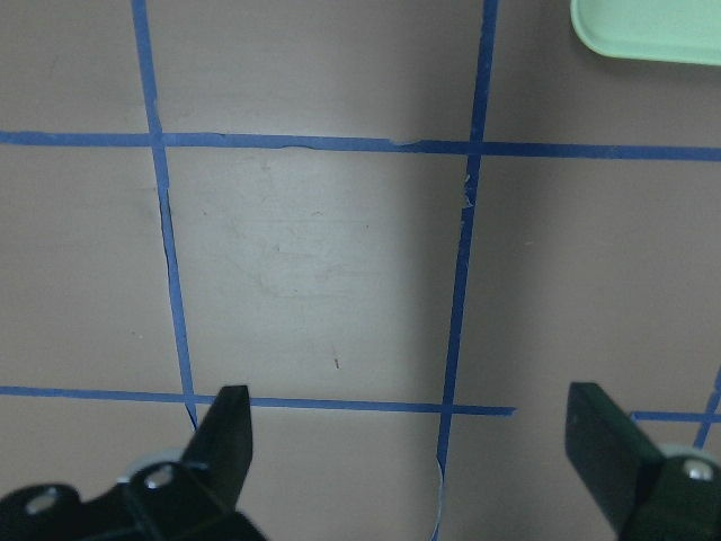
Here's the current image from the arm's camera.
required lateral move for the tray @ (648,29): Right.
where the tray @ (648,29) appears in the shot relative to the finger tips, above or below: Above.
